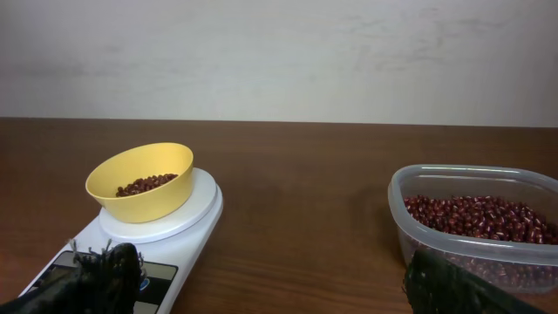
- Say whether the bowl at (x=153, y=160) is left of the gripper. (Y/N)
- Y
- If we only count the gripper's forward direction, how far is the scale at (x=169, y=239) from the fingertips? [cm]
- 17.2 centimetres
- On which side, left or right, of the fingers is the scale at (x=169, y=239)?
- left
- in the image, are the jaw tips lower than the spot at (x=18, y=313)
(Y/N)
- N
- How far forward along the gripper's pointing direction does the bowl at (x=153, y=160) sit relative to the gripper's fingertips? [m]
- 0.273 metres
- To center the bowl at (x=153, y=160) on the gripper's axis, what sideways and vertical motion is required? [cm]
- left 16.8 centimetres, down 9.2 centimetres
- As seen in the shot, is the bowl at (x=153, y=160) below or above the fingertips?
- above
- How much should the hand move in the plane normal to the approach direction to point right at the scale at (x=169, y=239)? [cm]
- left 11.9 centimetres, down 14.1 centimetres
